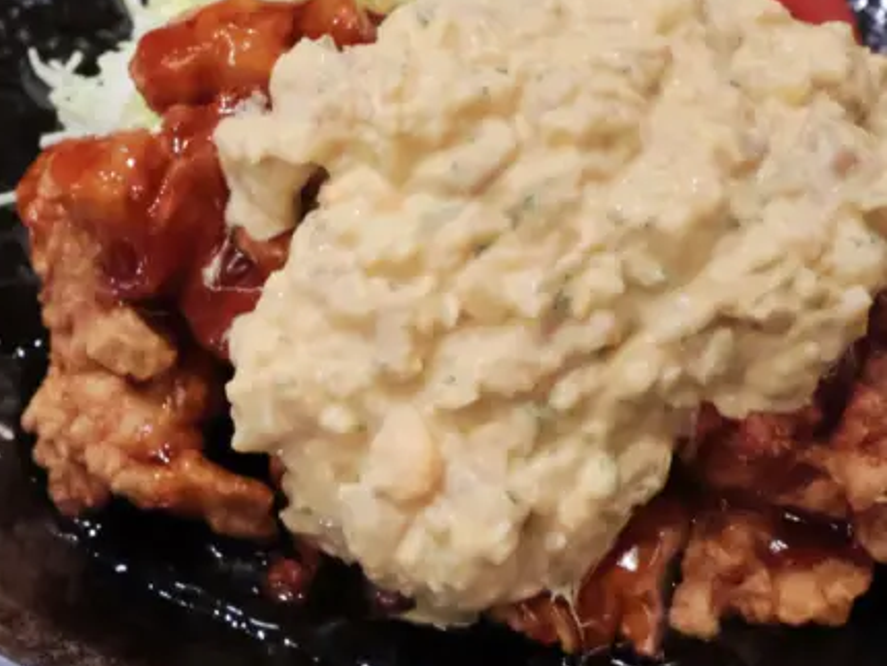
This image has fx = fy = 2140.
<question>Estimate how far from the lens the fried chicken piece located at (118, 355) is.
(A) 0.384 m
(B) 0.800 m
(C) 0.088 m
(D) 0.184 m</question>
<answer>(A)</answer>
